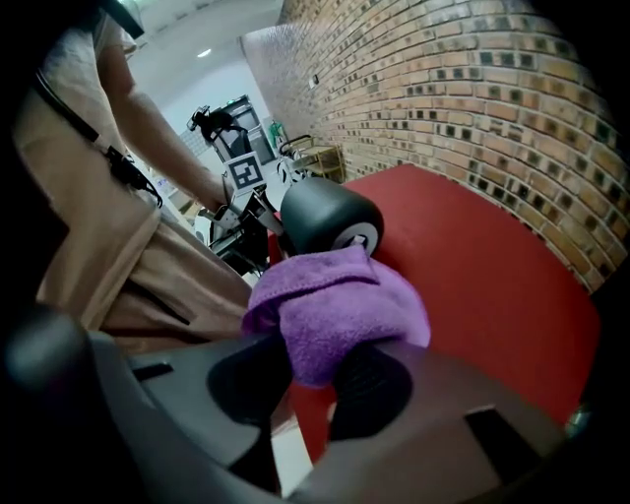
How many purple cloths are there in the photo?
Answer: There is one purple cloth.
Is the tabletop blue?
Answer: No, it's red.
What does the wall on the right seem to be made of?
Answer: Brick
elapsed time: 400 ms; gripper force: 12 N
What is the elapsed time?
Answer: 400 ms
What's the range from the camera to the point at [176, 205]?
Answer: Its depth is about 1380 mm.
